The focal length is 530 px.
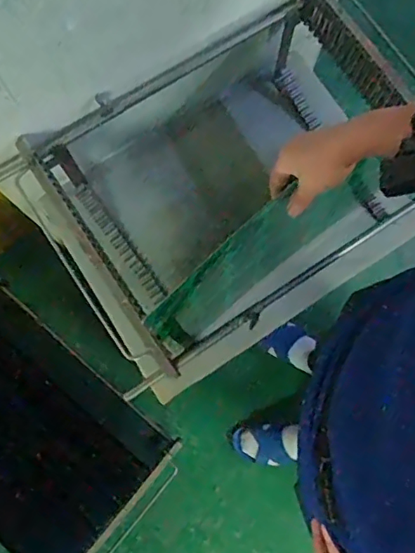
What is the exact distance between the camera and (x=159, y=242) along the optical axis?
3.440 ft

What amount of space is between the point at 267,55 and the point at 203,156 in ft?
0.783

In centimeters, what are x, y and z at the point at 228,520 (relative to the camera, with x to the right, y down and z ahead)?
(5.8, 66.5, 145.4)

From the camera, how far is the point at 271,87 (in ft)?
3.617

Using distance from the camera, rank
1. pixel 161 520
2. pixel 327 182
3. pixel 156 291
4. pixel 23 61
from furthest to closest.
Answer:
pixel 161 520 > pixel 156 291 > pixel 23 61 > pixel 327 182

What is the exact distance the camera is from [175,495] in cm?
144.4

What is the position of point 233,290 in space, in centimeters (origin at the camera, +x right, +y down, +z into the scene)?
(5.1, 2.6, 103.4)

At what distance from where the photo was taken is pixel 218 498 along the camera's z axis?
1.459 meters

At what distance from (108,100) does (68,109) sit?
6.9cm

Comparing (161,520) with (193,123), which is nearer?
(193,123)

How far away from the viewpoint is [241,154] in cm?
114.0

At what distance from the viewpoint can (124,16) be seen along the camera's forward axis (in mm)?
759

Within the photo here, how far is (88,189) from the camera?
1027 millimetres

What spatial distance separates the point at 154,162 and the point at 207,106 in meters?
0.158

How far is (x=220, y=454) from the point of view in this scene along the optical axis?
4.806 ft

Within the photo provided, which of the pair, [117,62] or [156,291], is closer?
[117,62]

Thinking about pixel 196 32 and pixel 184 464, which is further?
pixel 184 464

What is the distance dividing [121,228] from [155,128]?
0.732 ft

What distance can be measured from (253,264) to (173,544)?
86.1cm

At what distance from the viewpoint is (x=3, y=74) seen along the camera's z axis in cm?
67.7

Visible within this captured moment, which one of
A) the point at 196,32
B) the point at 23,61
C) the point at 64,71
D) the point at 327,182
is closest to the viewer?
the point at 327,182

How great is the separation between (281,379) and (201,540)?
0.483 m

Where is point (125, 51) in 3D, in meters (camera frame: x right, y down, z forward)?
(-0.129, -0.353, 0.822)
